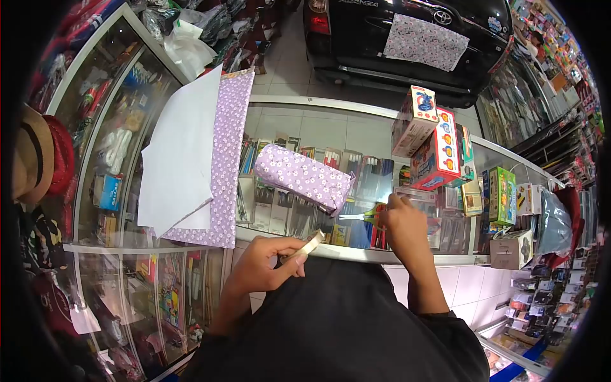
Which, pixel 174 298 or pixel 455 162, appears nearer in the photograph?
pixel 455 162

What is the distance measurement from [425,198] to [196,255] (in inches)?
48.93

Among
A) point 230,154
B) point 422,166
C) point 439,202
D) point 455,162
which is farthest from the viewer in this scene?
point 439,202

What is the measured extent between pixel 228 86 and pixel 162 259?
1.01 metres

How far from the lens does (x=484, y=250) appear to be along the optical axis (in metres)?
0.52

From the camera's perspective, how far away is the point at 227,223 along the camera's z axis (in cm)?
40.0

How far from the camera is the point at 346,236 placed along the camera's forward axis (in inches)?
23.14

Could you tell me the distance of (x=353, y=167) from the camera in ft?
2.12

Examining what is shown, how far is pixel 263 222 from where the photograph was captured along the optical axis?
0.60 metres

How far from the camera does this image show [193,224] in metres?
0.41

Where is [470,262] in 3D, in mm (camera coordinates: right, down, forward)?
(400, 190, 348)

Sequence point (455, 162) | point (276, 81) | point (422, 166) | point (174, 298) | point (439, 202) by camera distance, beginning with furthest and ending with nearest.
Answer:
point (276, 81) → point (174, 298) → point (439, 202) → point (422, 166) → point (455, 162)

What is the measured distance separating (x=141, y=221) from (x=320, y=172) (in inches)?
21.87

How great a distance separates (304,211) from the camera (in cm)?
61.9

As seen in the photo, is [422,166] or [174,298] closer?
[422,166]

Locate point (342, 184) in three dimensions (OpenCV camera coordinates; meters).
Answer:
(0.054, -0.005, 0.349)

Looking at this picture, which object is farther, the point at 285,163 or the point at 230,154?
the point at 230,154

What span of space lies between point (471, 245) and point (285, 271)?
0.47 metres

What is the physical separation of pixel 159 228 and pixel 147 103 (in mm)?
530

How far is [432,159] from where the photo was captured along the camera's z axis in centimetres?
30.7

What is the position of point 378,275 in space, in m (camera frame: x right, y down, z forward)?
(0.144, 0.193, 0.383)

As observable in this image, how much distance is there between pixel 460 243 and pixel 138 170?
141.2 cm

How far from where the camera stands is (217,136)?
46.3 cm
